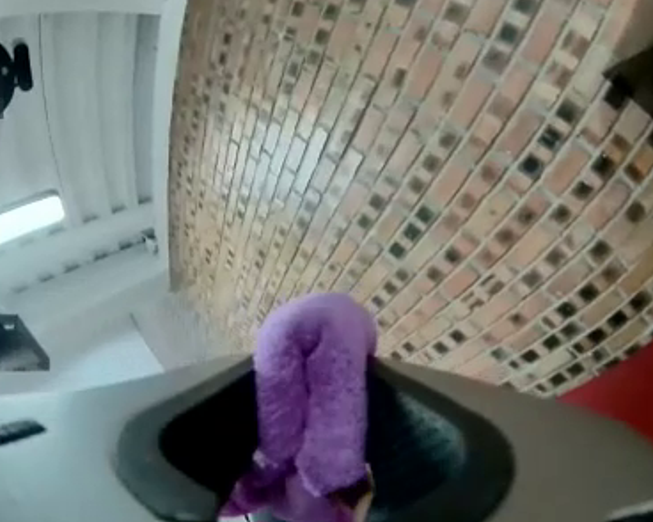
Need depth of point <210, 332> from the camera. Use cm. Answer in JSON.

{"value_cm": 211.2}

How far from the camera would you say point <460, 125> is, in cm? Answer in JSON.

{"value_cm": 50.9}

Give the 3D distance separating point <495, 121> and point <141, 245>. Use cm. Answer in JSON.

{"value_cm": 269.1}

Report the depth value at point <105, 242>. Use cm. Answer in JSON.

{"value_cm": 176.8}

